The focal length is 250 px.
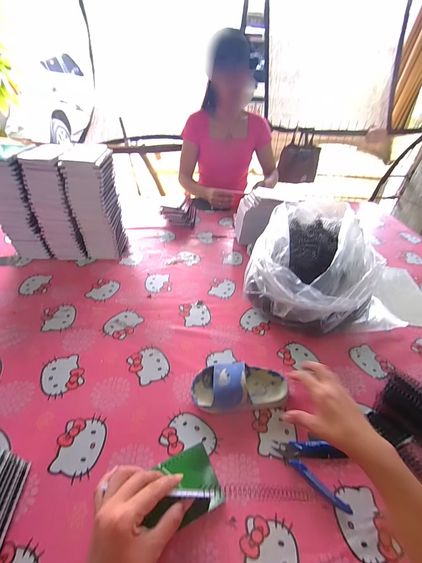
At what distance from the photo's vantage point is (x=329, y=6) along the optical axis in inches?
55.85

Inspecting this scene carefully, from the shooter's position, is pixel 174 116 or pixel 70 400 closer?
pixel 70 400

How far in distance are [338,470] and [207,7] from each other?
6.779 feet

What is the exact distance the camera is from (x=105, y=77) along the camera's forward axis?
143.1cm

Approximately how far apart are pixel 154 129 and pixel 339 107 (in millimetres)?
1166

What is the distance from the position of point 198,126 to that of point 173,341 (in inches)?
42.58

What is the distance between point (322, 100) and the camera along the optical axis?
1552 millimetres

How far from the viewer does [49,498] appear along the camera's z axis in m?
0.350

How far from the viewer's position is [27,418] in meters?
0.425

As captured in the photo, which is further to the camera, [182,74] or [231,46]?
[182,74]

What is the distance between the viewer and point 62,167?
1.961 ft

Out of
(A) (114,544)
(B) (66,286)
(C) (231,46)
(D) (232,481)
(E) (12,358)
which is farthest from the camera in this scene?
(C) (231,46)

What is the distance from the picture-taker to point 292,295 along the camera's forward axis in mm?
519

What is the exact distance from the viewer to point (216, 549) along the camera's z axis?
0.319 metres

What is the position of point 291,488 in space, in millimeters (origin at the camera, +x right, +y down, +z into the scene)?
(120, 307, 372)

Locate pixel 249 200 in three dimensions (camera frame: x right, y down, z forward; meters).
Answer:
(0.129, -0.269, 0.834)

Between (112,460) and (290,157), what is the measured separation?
1.773m

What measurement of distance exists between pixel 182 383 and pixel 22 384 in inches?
11.73

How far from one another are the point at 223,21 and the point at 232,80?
667mm

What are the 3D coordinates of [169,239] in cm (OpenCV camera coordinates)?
(-14.5, -14.9, 88.8)

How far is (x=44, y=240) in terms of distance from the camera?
2.365ft

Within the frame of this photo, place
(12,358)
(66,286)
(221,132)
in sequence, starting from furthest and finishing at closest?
(221,132) → (66,286) → (12,358)

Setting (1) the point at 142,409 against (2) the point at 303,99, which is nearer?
(1) the point at 142,409
